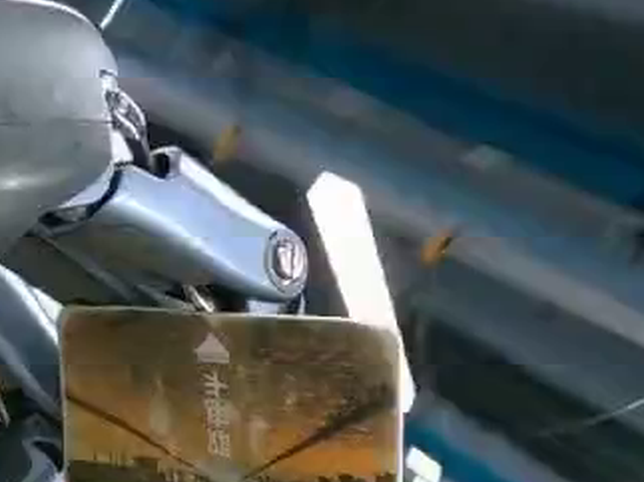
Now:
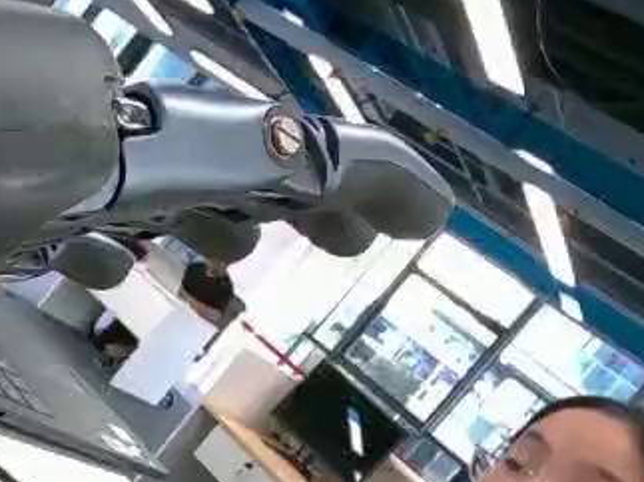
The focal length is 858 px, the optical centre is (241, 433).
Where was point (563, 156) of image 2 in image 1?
[450, 466]
